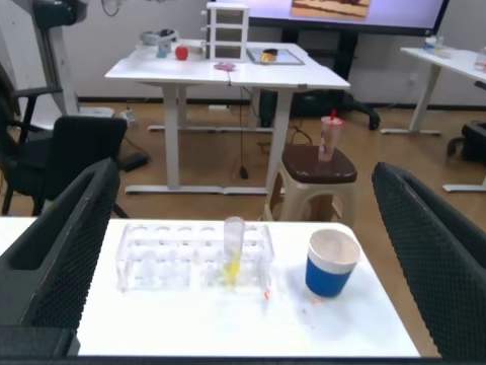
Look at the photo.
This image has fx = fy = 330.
Actual length of the paper cup at (335, 249), please. I need it in centimeters. -> 10.0
Estimate the true distance between the paper cup at (335, 249) and the stool at (317, 180). I need it in centimeters. -> 88.1
How wide do my fingers need to spread to hold the paper cup at (335, 249) in centimeters? -> 6.6
Who's farther from the camera here, the stool at (317, 180) or the paper cup at (335, 249)? -> stool
